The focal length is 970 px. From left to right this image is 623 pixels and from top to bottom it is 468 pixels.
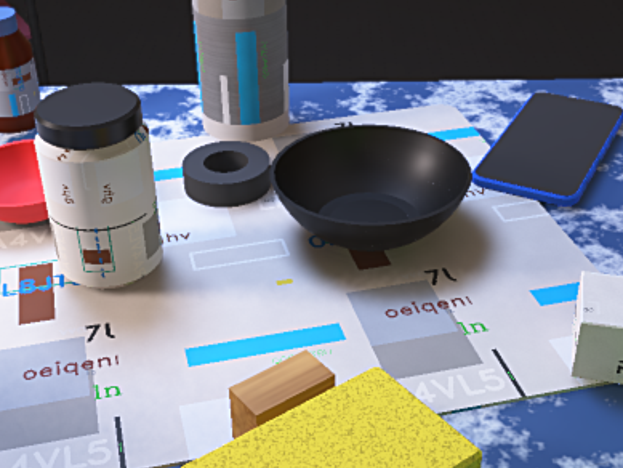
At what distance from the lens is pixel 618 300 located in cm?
51.4

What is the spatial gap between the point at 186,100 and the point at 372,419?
0.446 meters

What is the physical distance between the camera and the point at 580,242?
630 millimetres

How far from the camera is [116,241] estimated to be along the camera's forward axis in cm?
56.8

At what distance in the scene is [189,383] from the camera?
0.519 meters

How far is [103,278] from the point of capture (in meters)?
0.580

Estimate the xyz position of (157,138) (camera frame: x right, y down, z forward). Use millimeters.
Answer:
(-121, -75, 760)

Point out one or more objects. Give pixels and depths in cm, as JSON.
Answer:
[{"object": "phone", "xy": [550, 149], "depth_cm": 71.2}, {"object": "jar", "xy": [98, 185], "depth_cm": 54.5}, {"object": "bottle", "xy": [239, 7], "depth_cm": 68.8}]

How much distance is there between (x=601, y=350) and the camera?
1.661ft

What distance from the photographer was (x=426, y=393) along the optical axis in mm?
511

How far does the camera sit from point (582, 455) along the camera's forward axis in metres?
0.477

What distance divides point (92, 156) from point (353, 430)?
0.218 m

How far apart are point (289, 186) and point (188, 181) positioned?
0.252ft

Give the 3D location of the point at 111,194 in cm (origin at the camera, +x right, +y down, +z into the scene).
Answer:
(-11.5, -2.2, 55.1)
